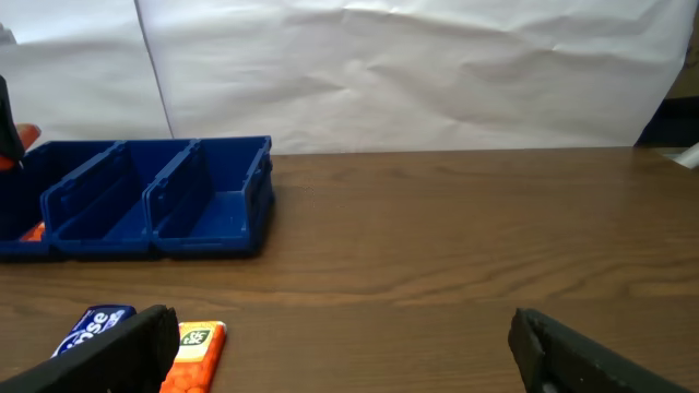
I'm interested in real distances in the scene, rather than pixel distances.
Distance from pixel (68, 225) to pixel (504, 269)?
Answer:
approx. 446 mm
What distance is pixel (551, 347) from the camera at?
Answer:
approx. 81 mm
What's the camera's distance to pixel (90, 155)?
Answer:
approx. 466 mm
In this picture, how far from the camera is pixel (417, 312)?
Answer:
approx. 314 mm
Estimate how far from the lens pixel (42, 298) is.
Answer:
approx. 335 mm
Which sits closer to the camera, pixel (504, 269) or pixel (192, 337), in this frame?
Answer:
pixel (192, 337)
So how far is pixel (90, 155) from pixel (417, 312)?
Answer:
approx. 456 mm
